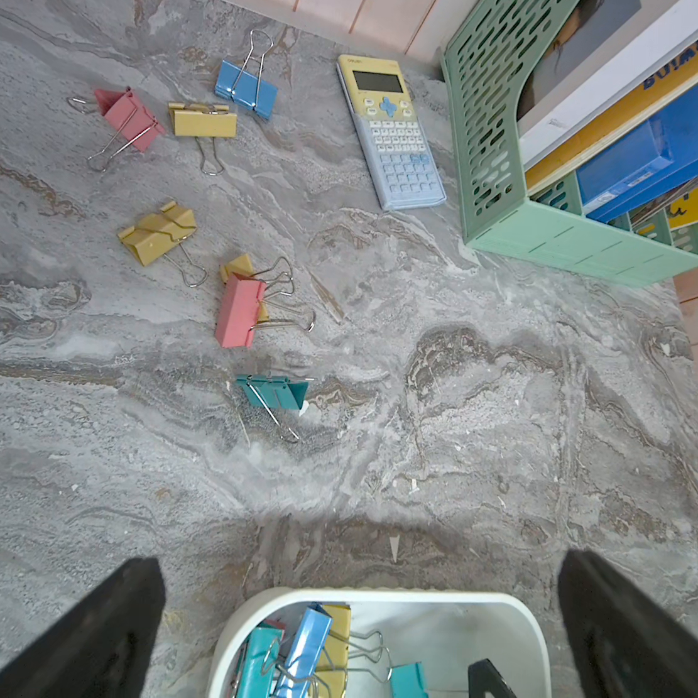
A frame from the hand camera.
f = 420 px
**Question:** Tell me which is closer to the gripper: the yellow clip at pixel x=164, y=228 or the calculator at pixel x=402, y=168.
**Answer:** the yellow clip

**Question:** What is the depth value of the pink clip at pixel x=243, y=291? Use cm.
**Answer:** 30.9 cm

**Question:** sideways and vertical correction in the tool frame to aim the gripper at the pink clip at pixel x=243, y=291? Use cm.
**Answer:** 8.6 cm left / 2.8 cm down

